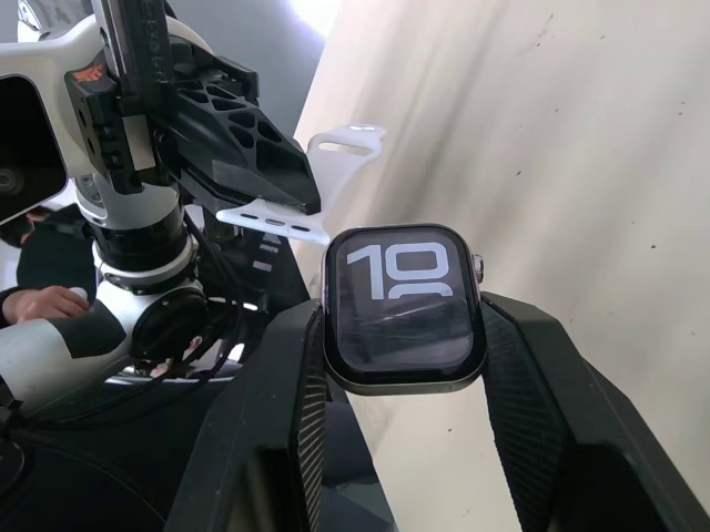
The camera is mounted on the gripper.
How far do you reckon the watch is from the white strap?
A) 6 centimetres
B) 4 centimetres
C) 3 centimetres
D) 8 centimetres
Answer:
B) 4 centimetres
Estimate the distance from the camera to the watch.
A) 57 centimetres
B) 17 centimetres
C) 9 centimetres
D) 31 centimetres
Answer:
C) 9 centimetres
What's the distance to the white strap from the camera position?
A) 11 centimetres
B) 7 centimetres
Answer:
A) 11 centimetres
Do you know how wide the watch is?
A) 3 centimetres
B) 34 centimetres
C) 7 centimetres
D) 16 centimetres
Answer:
A) 3 centimetres
